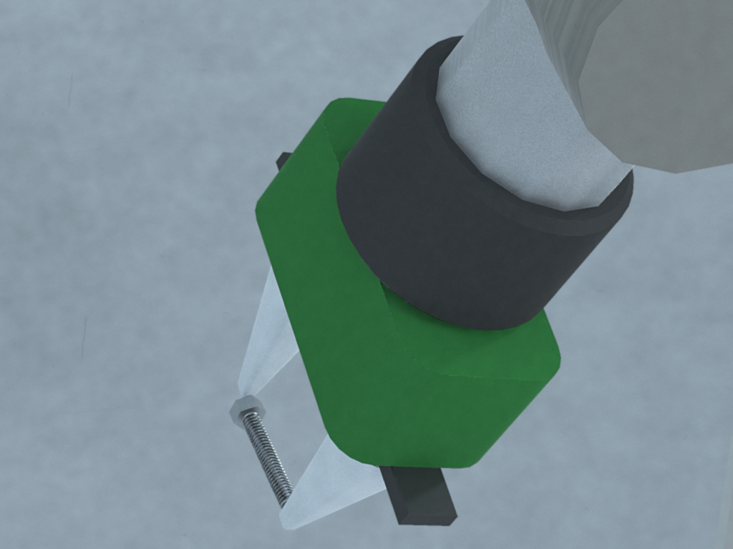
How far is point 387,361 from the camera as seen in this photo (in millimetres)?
847

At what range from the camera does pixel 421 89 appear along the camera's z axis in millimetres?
833

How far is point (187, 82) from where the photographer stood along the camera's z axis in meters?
2.978

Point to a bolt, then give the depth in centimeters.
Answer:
(251, 421), 95.6 centimeters

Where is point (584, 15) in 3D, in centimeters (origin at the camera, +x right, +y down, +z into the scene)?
(5.4, -6.4, 75.8)

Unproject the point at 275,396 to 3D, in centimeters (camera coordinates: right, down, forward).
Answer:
(-7.9, 10.6, 267.6)

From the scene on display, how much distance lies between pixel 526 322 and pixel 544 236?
0.052 m

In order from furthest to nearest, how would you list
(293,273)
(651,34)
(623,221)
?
(623,221) > (293,273) > (651,34)

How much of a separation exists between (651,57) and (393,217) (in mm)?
106

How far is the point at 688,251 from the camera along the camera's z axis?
111.02 inches

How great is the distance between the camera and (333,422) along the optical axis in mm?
869

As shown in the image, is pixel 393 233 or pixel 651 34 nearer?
pixel 651 34

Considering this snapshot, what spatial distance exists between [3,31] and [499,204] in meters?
2.254

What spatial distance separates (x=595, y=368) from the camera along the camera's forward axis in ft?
8.886

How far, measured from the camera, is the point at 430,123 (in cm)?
82.6

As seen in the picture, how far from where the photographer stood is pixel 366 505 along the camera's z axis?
2586 millimetres

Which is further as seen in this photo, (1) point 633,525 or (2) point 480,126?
(1) point 633,525

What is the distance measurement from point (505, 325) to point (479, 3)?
223.7 centimetres
